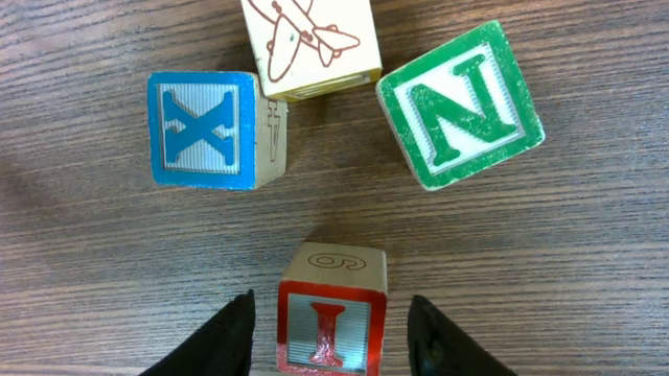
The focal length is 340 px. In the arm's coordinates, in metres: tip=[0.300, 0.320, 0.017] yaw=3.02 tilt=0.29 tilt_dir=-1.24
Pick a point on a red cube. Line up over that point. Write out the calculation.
Red cube: pixel (332, 313)
Going straight down, the gripper lands at: (330, 311)
Offset right in the image: about 0.002 m
Offset up in the image: about 0.002 m
Image right, in the arm's axes = (cos(yaw), sin(yaw)) = (cos(3.02), sin(3.02)) = (-0.993, 0.121)
Image up, in the arm's axes = (-sin(yaw), cos(yaw)) = (-0.121, -0.993)
Move = offset right * image right + offset up * image up = 0.002 * (-0.993, 0.121) + 0.002 * (-0.121, -0.993) = (-0.002, -0.002) m
Goal = tip + move = (0.300, 0.320) + (-0.002, -0.002) = (0.298, 0.318) m
Length of the move = sqrt((-0.002)^2 + (-0.002)^2) = 0.003 m
Lined up to begin with (within 0.02 m)? 0.003 < 0.02, so yes
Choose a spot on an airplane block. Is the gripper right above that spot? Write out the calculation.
Airplane block: pixel (313, 78)
Going straight down, the gripper lands at: (330, 311)
Offset right in the image: about -0.004 m
Offset up in the image: about 0.063 m
Image right, in the arm's axes = (cos(yaw), sin(yaw)) = (cos(3.02), sin(3.02)) = (-0.993, 0.121)
Image up, in the arm's axes = (-sin(yaw), cos(yaw)) = (-0.121, -0.993)
Move = offset right * image right + offset up * image up = -0.004 * (-0.993, 0.121) + 0.063 * (-0.121, -0.993) = (-0.004, -0.063) m
Goal = tip + move = (0.300, 0.320) + (-0.004, -0.063) = (0.296, 0.257) m
Length of the move = sqrt((-0.004)^2 + (-0.063)^2) = 0.063 m
Lined up (within 0.02 m)? 0.063 >= 0.02, so no
